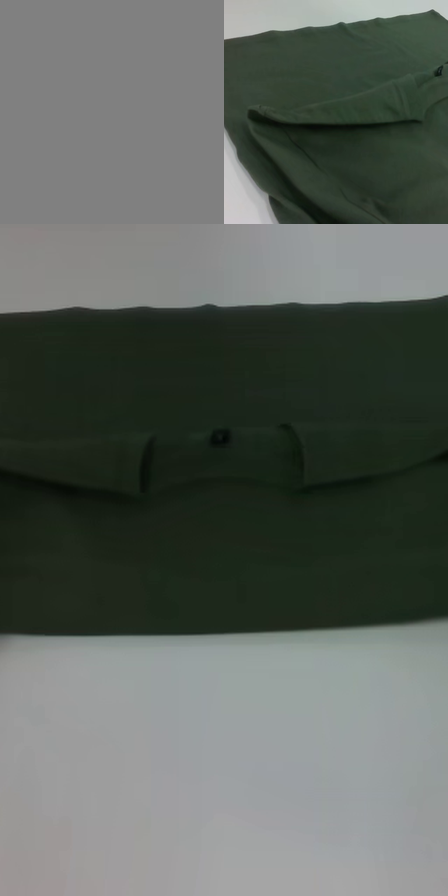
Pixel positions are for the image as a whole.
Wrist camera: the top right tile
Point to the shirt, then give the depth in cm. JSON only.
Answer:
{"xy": [346, 140], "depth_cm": 29.9}

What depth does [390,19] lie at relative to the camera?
22.96 inches

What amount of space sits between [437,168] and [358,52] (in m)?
0.239

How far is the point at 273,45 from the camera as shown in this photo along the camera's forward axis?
44.0 cm

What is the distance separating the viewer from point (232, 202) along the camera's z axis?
0.229m

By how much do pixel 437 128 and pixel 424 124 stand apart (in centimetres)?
1.5

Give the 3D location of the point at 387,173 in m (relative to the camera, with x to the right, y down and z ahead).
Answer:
(0.049, 0.059, 0.273)

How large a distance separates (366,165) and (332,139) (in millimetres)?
45

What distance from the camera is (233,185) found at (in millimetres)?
241

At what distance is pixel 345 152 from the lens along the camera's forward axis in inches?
11.32

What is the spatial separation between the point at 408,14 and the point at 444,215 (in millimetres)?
482

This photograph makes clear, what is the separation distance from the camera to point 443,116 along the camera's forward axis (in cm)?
35.6

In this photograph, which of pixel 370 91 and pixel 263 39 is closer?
pixel 370 91

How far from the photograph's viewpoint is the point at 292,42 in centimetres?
45.7

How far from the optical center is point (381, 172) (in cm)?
27.3

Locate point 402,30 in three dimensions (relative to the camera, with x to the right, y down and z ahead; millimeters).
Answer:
(127, -155, 549)

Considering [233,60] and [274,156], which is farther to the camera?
[233,60]

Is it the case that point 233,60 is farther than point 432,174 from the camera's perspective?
Yes

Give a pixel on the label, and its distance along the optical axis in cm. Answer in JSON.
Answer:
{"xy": [438, 71], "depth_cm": 42.4}
